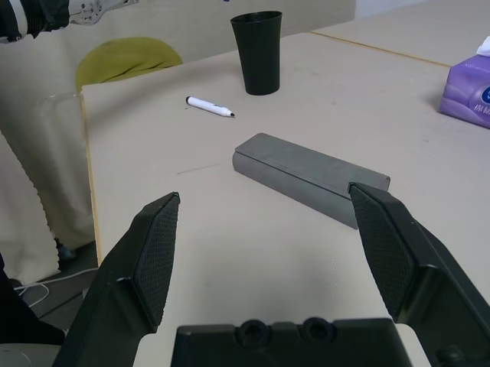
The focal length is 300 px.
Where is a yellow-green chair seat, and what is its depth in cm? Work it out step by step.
Position in the image: (125, 56)
Endpoints: (77, 70), (170, 46)
Apparent span = √((170 − 77)² + (70 − 46)²) = 96 px
Physical span ≈ 30.2 cm
Depth = focal length × physical span ÷ apparent span = 300 × 30.2 ÷ 96 = 94.4 cm
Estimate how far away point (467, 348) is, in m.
0.07
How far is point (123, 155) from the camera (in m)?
0.43
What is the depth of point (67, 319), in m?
1.06
